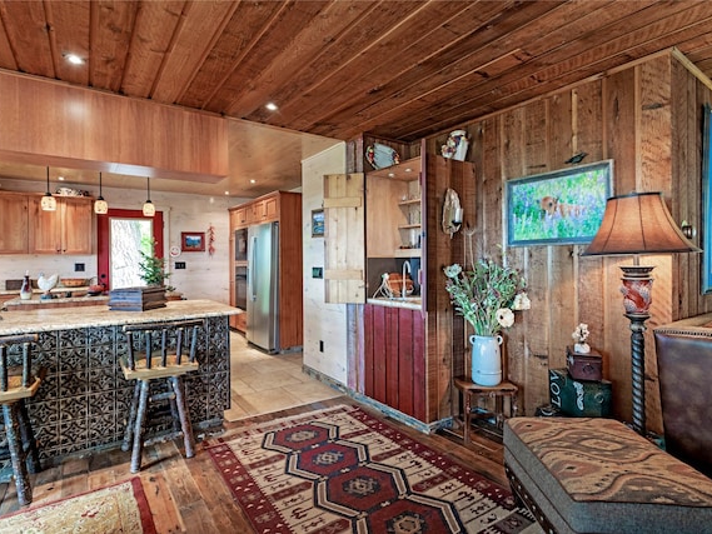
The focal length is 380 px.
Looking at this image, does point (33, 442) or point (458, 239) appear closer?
point (33, 442)

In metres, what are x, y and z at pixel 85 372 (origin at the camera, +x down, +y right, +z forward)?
(0.70, -1.81, 2.48)

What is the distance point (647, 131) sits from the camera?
228 centimetres

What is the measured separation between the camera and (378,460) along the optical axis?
246 cm

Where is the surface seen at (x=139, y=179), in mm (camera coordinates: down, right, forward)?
(-1305, -3227, 5558)

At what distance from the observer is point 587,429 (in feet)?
5.95

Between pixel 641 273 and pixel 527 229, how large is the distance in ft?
2.91

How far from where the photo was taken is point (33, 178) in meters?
5.27

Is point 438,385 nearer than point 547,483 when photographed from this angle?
No

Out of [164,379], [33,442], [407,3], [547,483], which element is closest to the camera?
[547,483]

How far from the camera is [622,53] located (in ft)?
7.37

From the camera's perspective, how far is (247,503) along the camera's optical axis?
202cm

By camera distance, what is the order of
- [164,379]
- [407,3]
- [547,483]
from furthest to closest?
[164,379] > [407,3] > [547,483]

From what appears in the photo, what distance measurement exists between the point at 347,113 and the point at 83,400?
2823 mm

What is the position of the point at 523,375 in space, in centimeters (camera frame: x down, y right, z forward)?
(81, 124, 289)

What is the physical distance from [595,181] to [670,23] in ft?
2.78

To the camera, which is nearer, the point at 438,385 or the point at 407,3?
the point at 407,3

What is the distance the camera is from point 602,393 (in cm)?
228

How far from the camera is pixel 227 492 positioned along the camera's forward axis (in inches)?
83.7

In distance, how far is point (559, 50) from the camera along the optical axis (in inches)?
87.1

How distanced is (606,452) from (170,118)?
328 cm

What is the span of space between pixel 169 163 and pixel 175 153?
0.09 metres

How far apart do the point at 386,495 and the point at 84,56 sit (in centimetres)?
300
